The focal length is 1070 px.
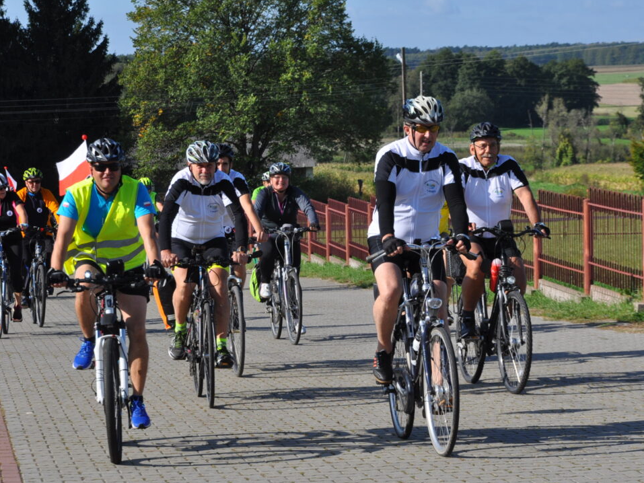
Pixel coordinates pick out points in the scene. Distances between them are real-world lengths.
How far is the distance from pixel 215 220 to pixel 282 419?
1.97m

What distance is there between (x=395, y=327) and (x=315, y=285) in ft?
43.1

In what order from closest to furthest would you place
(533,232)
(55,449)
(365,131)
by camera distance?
1. (55,449)
2. (533,232)
3. (365,131)

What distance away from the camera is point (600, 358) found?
9418mm

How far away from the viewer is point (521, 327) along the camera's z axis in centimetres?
770

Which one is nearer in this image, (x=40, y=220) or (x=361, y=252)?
(x=40, y=220)

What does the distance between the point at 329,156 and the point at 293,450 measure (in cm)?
5546

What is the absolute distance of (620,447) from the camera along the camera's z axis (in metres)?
6.03

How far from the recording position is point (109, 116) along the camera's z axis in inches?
2397

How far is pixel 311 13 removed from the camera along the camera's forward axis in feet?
190

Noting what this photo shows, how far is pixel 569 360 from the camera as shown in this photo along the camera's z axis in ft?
30.6

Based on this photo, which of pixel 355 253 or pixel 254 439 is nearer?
pixel 254 439

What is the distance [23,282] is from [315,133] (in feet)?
156

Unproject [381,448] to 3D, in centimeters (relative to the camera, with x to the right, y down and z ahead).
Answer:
(34, 120, 619)

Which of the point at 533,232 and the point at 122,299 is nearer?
the point at 122,299

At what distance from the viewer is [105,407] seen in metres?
5.84

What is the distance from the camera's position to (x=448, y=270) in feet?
28.6

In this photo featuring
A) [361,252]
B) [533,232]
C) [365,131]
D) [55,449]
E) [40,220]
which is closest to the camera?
[55,449]

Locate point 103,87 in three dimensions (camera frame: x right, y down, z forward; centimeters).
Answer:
(-1236, -869, 6071)

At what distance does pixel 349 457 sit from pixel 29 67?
57142 millimetres

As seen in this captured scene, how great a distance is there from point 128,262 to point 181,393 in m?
1.95

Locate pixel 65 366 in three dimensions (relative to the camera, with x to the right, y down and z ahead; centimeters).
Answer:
(-232, 113, 973)

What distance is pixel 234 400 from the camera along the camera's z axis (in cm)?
789
